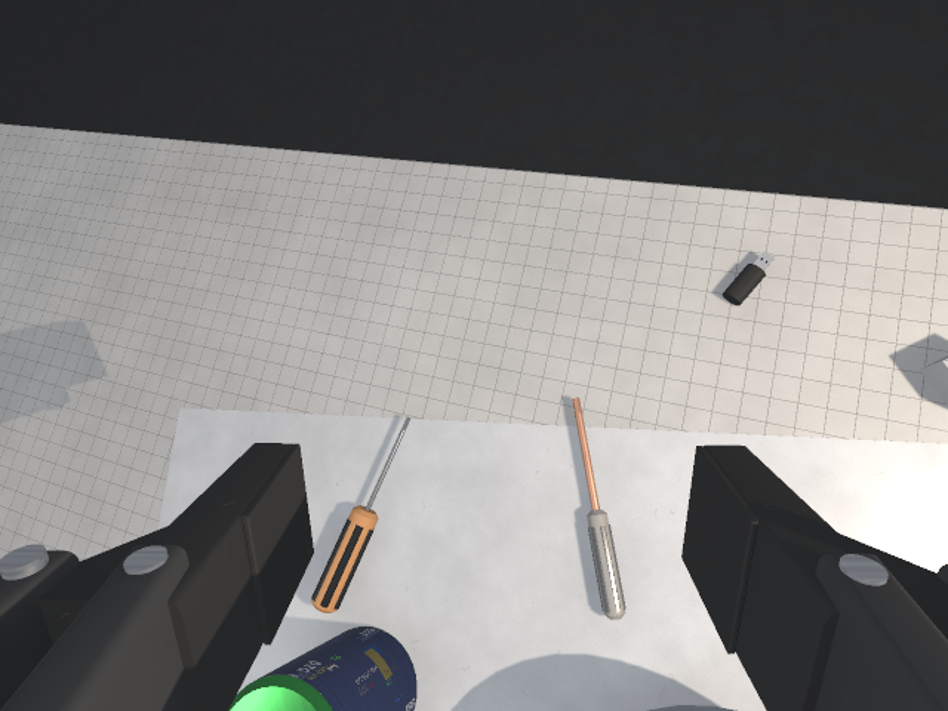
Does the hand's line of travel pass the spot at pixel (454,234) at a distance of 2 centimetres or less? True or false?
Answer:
False
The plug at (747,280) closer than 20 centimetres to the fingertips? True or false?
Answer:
False
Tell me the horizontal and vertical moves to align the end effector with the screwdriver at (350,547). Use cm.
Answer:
Left: 9.7 centimetres and down: 18.9 centimetres
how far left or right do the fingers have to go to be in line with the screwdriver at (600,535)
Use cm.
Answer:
Right: 6.9 centimetres
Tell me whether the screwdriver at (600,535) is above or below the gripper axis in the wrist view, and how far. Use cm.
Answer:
Down: 16.2 centimetres
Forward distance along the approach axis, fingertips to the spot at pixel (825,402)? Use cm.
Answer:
23.6 centimetres
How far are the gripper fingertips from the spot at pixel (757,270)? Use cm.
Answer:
32.7 centimetres
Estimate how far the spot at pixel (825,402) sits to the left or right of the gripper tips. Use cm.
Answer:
Right: 20.8 centimetres
